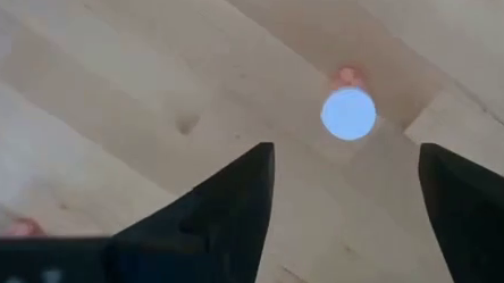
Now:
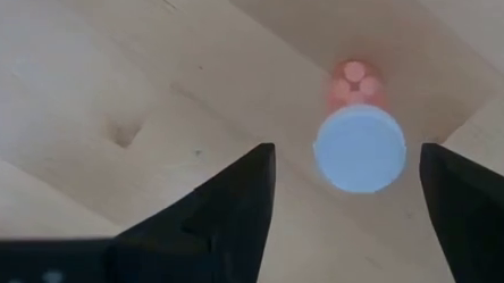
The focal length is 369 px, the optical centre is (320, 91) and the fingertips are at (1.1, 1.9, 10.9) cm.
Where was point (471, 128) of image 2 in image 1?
[430, 113]
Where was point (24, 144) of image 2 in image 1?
[113, 133]
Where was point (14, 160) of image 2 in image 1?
[103, 144]
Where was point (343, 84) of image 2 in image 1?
[339, 82]
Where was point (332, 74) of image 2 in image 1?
[331, 78]
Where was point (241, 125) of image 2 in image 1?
[268, 115]
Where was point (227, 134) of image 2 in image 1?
[259, 122]
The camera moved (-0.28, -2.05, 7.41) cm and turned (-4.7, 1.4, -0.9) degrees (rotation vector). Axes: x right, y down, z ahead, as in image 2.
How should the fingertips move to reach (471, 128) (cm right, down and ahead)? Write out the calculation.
In image 1: (430, 113)
Lens distortion: small
Corrected for the turn = (430, 113) rotated by (4.7, -1.4, 0.9) degrees = (420, 84)
Disparity in x = 420 - 471 = -51 px
Pixels from centre = 420 - 320 = 100 px
Depth = (focal length * move right - pixels from centre * move ahead) / disparity = (369 * (-0.28) - 100 * 7.41) / (-51) = (-103.32 - 741) / (-51) = -844.32 / (-51) = 16.6 cm
Right of the camera = (x - centre x) * depth / focal length = (471 - 320) * 16.6 / 369 = 6.8 cm
Down from the camera = (y - centre y) * depth / focal length = (128 - 91) * 16.6 / 369 = 1.7 cm
From the fingertips = (right, down, depth) - fingertips = (6.8, 1.7, 16.6) - (1.1, 1.9, 10.9) = (5.7, -0.2, 5.7) cm
Between the fingers? no
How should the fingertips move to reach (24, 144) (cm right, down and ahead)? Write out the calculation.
In image 1: (113, 133)
Lens distortion: small
Corrected for the turn = (113, 133) rotated by (4.7, -1.4, 0.9) degrees = (102, 100)
Disparity in x = 102 - 24 = 78 px
Pixels from centre = 102 - 320 = -218 px
Depth = (focal length * move right - pixels from centre * move ahead) / disparity = (369 * (-0.28) - (-218) * 7.41) / 78 = (-103.32 - (-1615.38)) / 78 = 1512.06 / 78 = 19.4 cm
Right of the camera: about -15.8 cm
Down from the camera: about 2.9 cm
From the fingertips = (right, down, depth) - fingertips = (-15.8, 2.9, 19.4) - (1.1, 1.9, 10.9) = (-16.9, 1.0, 8.5) cm
Between the fingers? no
